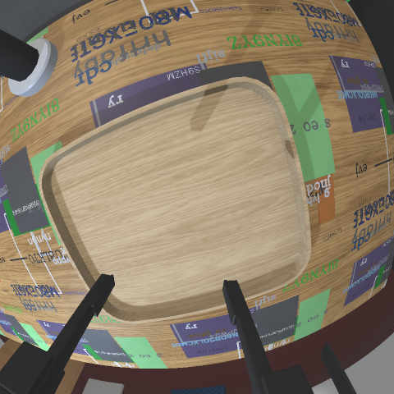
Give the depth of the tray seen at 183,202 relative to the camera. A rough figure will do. 20cm.
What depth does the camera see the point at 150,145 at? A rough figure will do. 19cm.
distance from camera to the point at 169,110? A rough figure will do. 18cm.
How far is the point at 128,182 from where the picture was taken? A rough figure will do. 19cm.
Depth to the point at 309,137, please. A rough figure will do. 19cm.
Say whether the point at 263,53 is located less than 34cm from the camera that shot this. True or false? True.
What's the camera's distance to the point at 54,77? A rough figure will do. 16cm.
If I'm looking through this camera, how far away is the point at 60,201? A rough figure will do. 19cm.
